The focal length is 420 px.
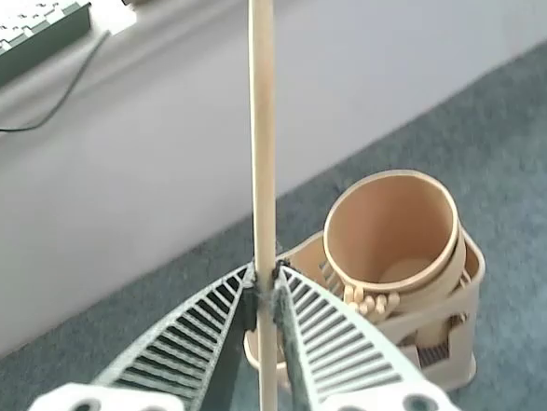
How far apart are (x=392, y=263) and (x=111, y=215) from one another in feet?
1.033

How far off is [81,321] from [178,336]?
497mm

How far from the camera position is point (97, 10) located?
1.119 ft

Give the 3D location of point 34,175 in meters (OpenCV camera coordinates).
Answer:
(-0.229, -0.029, 0.404)

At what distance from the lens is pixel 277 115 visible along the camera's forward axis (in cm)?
46.6

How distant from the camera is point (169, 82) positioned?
15.55 inches

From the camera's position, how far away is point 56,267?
485 millimetres

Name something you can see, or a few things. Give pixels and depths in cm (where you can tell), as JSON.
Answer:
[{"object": "single chopstick", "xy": [262, 125]}, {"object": "basket", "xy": [455, 359], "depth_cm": 30.7}]

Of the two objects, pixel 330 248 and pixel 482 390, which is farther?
pixel 482 390

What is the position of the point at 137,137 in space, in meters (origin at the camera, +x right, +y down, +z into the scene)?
(-0.135, -0.068, 0.419)

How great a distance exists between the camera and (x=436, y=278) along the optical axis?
8.72 inches

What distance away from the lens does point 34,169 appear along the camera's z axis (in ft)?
1.313

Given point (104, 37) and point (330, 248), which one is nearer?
point (330, 248)

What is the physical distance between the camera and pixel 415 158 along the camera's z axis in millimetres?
507

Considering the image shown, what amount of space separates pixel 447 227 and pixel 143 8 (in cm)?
27.4

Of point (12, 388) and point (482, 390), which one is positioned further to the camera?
point (12, 388)

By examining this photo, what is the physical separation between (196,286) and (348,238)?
0.281 metres

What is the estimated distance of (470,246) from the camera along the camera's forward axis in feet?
0.802
